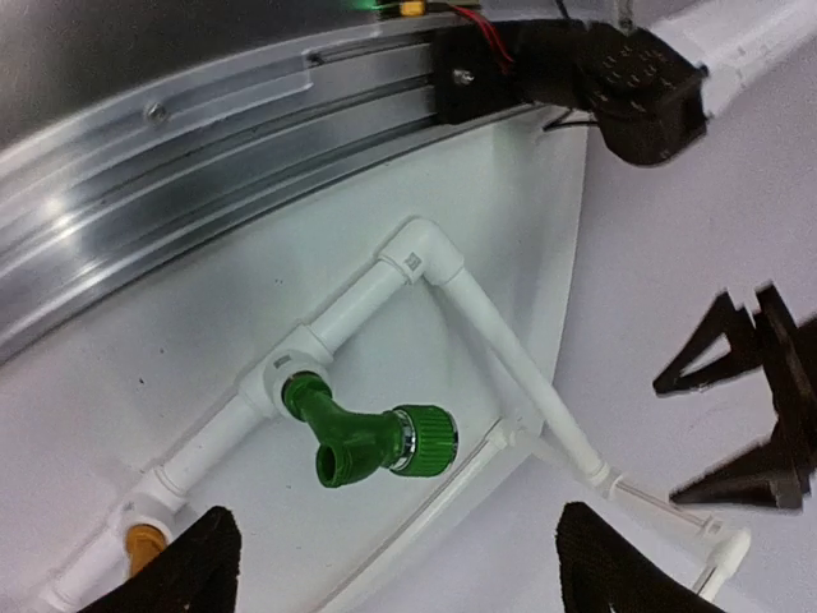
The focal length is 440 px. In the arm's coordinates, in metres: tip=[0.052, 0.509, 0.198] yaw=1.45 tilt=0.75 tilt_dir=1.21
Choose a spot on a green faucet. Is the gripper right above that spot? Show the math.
Green faucet: at (373, 442)
Going straight down, the gripper lands at: (164, 250)
Error right in the image ≈ 0.038 m
Error up in the image ≈ -0.064 m
Image right, in the arm's axes = (cos(yaw), sin(yaw)) = (cos(1.45), sin(1.45)) = (0.121, 0.993)
Image up, in the arm's axes = (-sin(yaw), cos(yaw)) = (-0.993, 0.121)
Move = error right × image right + error up × image up = 0.038 × (0.121, 0.993) + (-0.064) × (-0.993, 0.121) = (0.068, 0.030) m
New position = tip + move = (0.052, 0.509) + (0.068, 0.030) = (0.120, 0.539) m
Distance to move = √(0.068² + 0.030²) = 0.074 m
Lined up (within 0.02 m)? 0.074 ≥ 0.02, so no
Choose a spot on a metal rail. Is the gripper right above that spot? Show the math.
Metal rail: at (193, 142)
Going straight down, the gripper lands at: (164, 250)
Error right in the image ≈ 0.027 m
Error up in the image ≈ 0.052 m
Image right, in the arm's axes = (cos(yaw), sin(yaw)) = (cos(1.45), sin(1.45)) = (0.121, 0.993)
Image up, in the arm's axes = (-sin(yaw), cos(yaw)) = (-0.993, 0.121)
Move = error right × image right + error up × image up = 0.027 × (0.121, 0.993) + 0.052 × (-0.993, 0.121) = (-0.048, 0.033) m
New position = tip + move = (0.052, 0.509) + (-0.048, 0.033) = (0.004, 0.542) m
Distance to move = √((-0.048)² + 0.033²) = 0.058 m
Lined up (within 0.02 m)? 0.058 ≥ 0.02, so no
